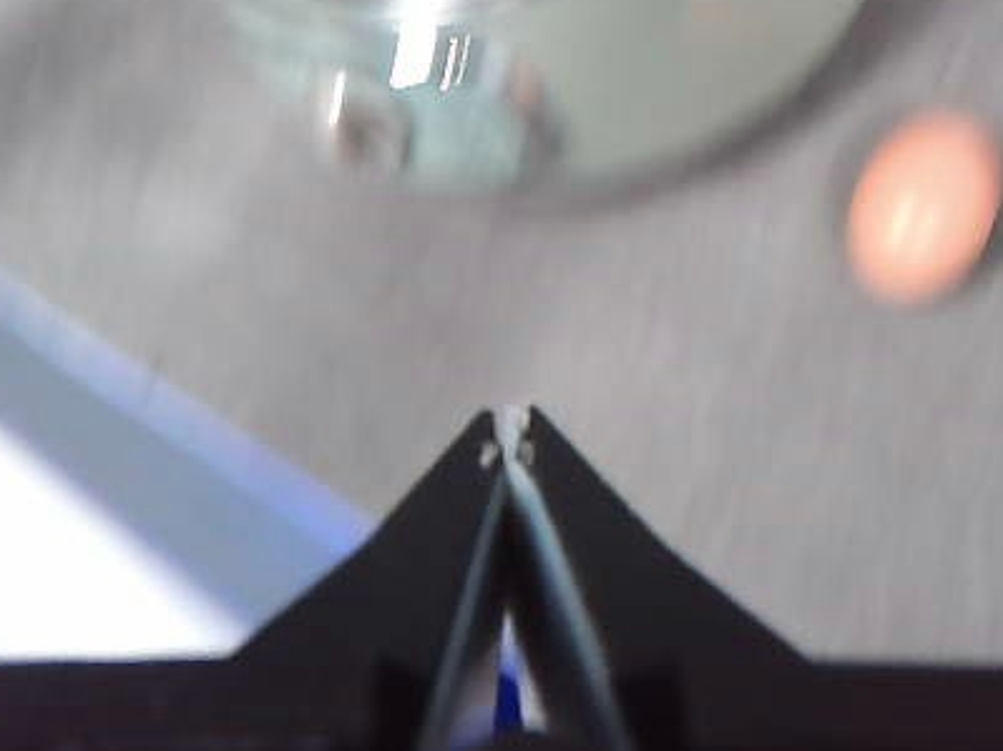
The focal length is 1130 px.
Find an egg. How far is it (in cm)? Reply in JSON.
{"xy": [926, 204], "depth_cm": 34.8}
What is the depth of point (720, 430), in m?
0.377
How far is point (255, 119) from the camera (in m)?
0.511
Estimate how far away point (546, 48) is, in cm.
33.4
